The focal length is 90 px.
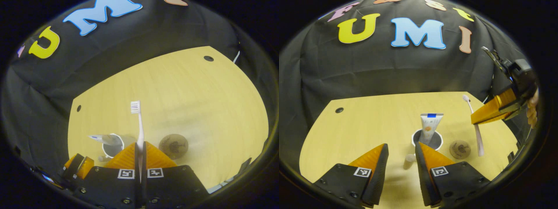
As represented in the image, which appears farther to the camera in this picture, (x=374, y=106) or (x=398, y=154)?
(x=374, y=106)

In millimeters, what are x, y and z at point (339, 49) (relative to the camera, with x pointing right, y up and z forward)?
(-543, 478, 377)

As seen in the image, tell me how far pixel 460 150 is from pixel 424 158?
291 millimetres

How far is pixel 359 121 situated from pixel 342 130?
0.105 meters

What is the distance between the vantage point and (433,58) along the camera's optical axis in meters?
0.650

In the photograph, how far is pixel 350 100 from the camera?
0.531 m

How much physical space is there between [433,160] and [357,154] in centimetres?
28.8

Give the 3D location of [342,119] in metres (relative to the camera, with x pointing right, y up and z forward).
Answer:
(-0.392, -0.090, 0.359)

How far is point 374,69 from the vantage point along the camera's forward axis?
1.889 feet

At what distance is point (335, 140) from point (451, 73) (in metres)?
0.970

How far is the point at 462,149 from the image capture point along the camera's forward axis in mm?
305

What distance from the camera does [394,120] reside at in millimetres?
424

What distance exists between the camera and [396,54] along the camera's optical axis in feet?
1.849

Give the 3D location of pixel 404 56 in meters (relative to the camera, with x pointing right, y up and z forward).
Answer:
(-0.086, 0.403, 0.592)

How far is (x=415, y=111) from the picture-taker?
51.1 centimetres

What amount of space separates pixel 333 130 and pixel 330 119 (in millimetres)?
108

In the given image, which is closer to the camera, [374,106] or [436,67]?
[374,106]

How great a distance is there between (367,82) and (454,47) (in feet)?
2.633

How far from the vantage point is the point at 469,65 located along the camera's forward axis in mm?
763

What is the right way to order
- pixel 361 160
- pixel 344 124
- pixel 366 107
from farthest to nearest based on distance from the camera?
pixel 366 107
pixel 344 124
pixel 361 160

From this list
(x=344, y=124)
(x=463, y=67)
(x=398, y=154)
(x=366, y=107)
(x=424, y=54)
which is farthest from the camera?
(x=463, y=67)

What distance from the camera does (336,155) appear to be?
186mm

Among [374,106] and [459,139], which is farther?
[374,106]
